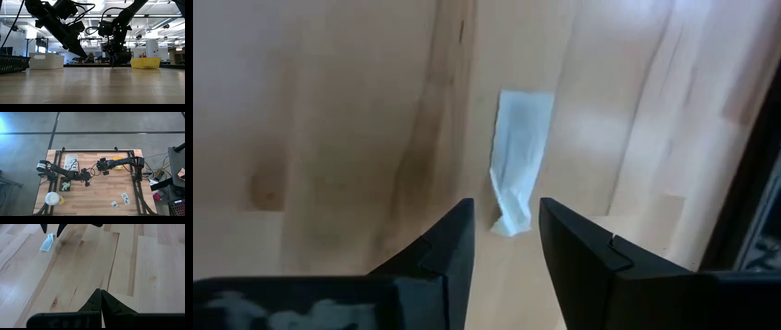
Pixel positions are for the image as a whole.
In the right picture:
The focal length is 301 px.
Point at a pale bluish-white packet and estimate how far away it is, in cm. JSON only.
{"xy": [518, 157], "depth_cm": 12.2}
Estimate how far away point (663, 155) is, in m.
0.169
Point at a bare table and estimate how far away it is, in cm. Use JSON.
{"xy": [331, 109], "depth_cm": 8.6}
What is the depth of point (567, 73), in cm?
12.2
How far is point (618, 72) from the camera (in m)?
0.136
